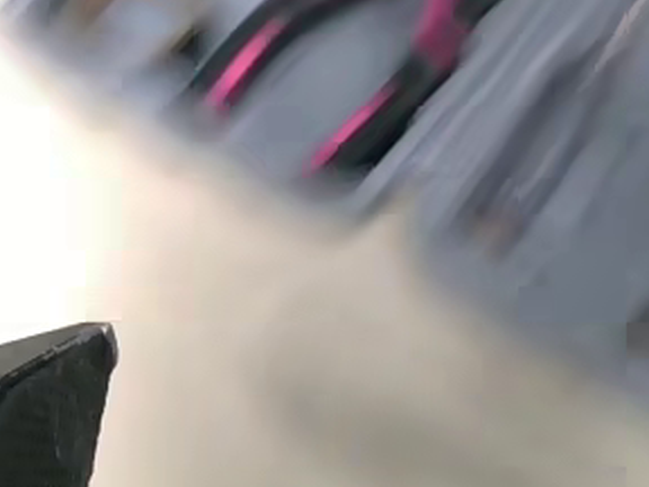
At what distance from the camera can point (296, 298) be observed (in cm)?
21.5

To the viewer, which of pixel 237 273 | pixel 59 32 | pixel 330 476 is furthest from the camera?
pixel 59 32

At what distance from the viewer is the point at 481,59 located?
24.6 centimetres

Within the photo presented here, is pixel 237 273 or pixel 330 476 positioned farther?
pixel 237 273

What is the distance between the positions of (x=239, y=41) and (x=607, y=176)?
10.5 cm

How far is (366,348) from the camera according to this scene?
20.9 centimetres

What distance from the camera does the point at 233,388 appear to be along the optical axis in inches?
7.89

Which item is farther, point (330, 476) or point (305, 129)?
point (305, 129)

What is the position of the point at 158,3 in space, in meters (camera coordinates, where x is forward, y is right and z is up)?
(0.259, -0.047, 0.069)

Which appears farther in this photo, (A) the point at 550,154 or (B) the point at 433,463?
(A) the point at 550,154

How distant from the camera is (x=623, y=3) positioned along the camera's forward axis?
26.3 centimetres

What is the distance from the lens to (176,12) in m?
0.257

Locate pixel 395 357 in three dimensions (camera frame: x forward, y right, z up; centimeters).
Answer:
(20.8, 1.7, -2.7)

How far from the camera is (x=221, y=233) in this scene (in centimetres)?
22.3

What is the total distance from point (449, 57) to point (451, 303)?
0.073 meters

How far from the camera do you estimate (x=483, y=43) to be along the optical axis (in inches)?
9.88

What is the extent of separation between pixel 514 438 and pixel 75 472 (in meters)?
0.131

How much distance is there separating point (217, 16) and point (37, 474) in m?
0.197

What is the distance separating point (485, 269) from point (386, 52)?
2.97 inches

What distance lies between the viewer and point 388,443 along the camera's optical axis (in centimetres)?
19.7

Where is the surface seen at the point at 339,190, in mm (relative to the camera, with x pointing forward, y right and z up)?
(223, 4, 13)

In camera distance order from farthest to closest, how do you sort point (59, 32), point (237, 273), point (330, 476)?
1. point (59, 32)
2. point (237, 273)
3. point (330, 476)

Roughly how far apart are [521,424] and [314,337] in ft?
0.170
